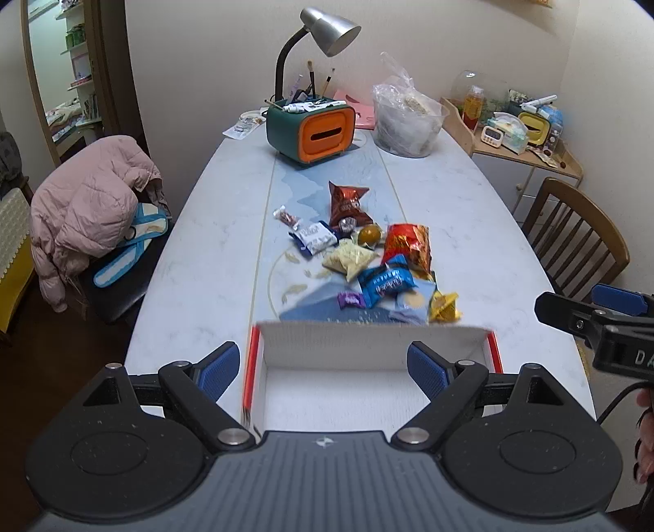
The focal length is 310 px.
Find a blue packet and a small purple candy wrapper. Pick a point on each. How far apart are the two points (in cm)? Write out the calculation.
Blue packet: pixel (393, 278), depth ≈ 46.0 cm
Small purple candy wrapper: pixel (346, 298), depth ≈ 47.2 cm
Offset across the image ≈ 7.8 cm
Depth offset = 47.2 − 46.0 = 1.2 cm
Straight-line distance = √(offset across the image² + depth offset²) = √(7.8² + 1.2²) = 7.9 cm
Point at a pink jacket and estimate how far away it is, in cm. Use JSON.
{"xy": [85, 206], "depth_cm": 74.5}
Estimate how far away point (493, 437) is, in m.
0.05
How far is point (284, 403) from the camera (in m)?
0.37
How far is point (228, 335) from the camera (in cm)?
42.6
